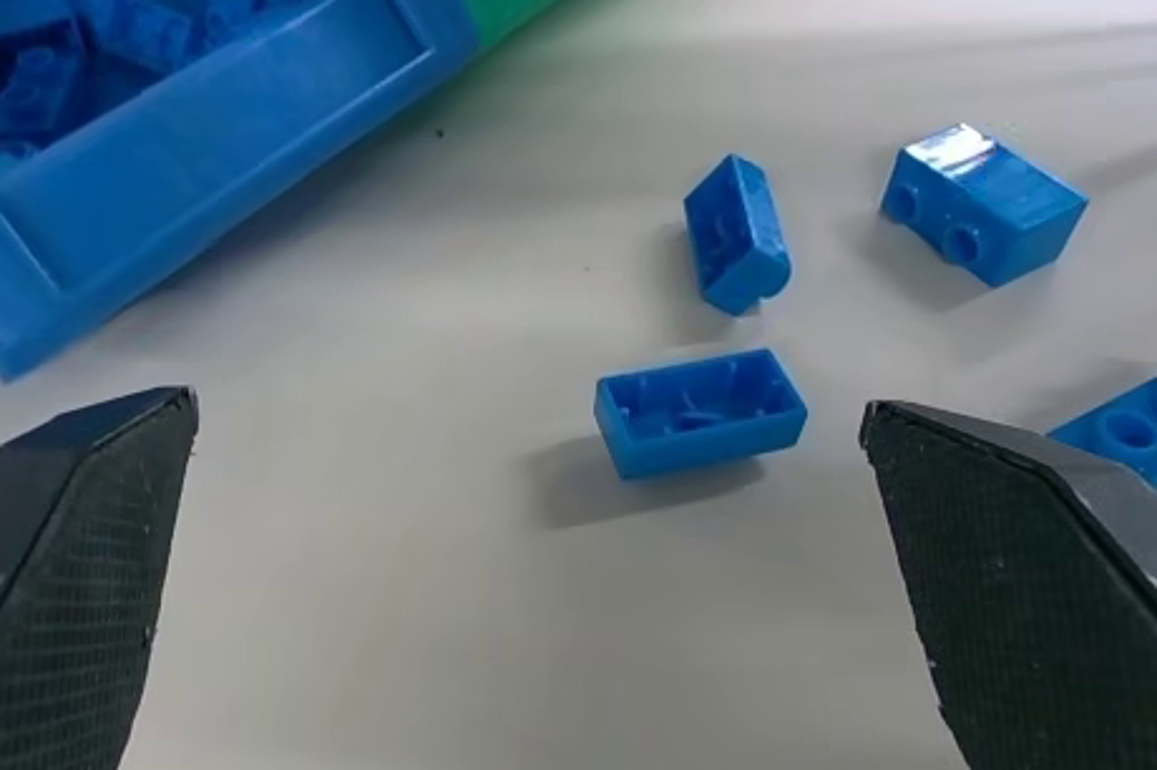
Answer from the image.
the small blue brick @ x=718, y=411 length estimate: 1.4 inches
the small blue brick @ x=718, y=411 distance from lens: 6.8 inches
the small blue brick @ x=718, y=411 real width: 0.7 inches
